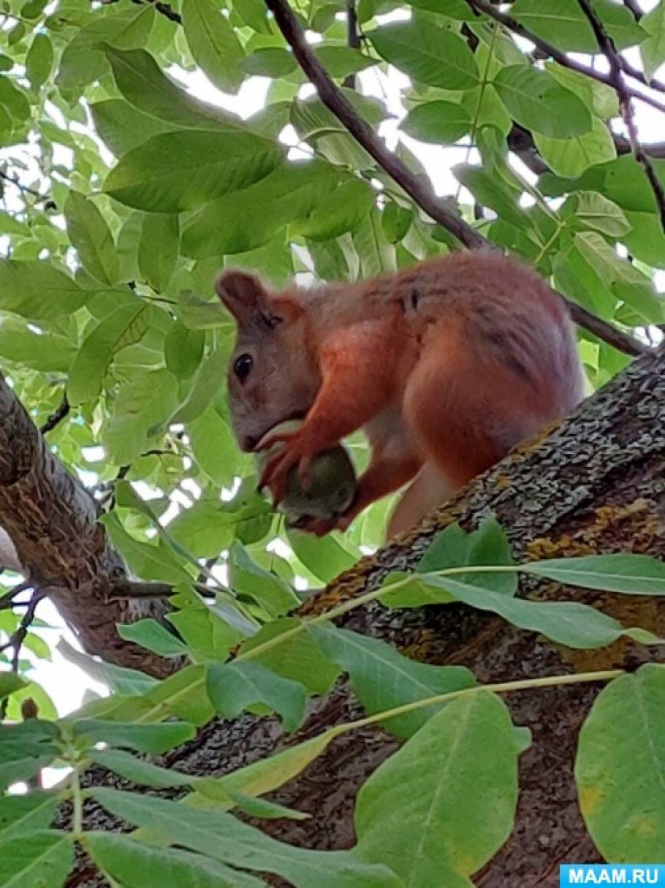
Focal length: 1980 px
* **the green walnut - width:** 0.04 m
